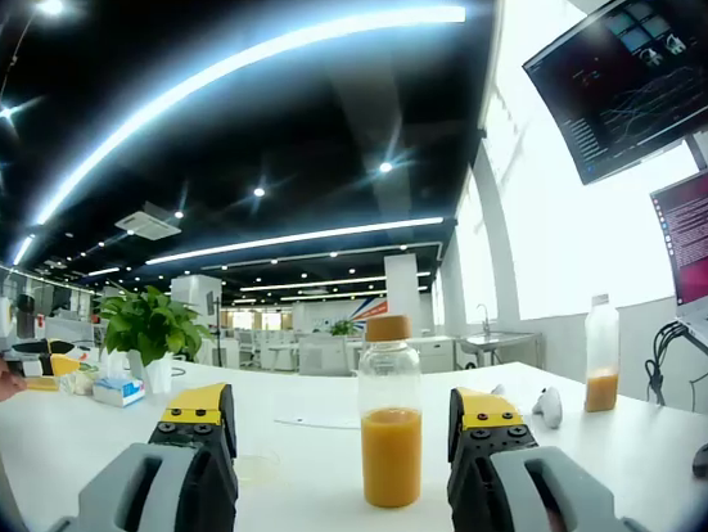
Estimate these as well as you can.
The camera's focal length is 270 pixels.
which one closer to camera, the point at (x=328, y=409) or the point at (x=425, y=282)?
The point at (x=328, y=409)
Checking: how far is the point at (x=536, y=437) from my camera right now? Round it.
Approx. 1 foot
What is the Euclidean distance between the point at (x=425, y=282) and the point at (x=328, y=409)? Round it.
Approx. 17 feet
how far apart the point at (x=307, y=359) and the point at (x=564, y=307)
Round it.
Approx. 7 feet
How far back from the point at (x=279, y=437) is the point at (x=338, y=288) along the optical axis? Round it.
Approx. 16 feet
